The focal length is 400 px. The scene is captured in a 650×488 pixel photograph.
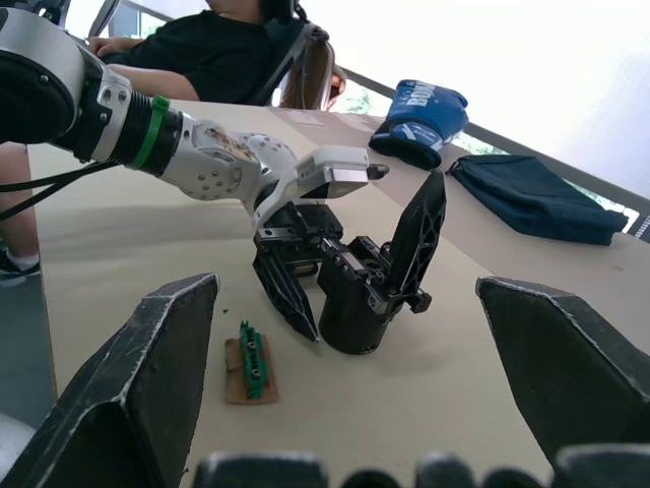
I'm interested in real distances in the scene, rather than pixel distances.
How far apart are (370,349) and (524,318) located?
20.1 cm

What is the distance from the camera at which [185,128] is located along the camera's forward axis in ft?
0.996

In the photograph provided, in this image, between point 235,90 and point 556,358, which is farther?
point 235,90

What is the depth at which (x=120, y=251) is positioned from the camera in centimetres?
31.0

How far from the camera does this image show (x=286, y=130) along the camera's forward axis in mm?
699

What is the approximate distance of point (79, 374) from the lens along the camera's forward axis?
61mm

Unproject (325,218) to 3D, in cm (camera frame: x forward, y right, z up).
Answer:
(30.3, -0.2, 1.8)

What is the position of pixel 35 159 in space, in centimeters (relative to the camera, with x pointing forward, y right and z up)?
(38.7, -28.9, 8.2)

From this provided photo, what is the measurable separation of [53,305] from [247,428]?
0.487ft

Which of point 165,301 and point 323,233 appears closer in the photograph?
point 165,301

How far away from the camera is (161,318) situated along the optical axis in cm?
6.8

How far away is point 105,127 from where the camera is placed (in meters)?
0.270

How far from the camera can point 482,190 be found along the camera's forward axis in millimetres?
619

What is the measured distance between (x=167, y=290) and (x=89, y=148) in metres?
0.250

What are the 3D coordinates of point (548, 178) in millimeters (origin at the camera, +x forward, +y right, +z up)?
(668, 369, 107)

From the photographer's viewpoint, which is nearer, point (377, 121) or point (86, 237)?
point (86, 237)

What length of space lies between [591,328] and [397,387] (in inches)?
8.16

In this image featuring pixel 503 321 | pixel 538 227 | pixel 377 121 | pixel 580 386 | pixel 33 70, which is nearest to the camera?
pixel 580 386

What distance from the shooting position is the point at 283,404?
23.0cm

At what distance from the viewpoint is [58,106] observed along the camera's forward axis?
235 millimetres

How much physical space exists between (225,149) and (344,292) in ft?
0.504

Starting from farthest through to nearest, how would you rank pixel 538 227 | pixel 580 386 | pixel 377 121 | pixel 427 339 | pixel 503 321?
pixel 377 121
pixel 538 227
pixel 427 339
pixel 503 321
pixel 580 386

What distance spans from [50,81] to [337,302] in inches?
8.46
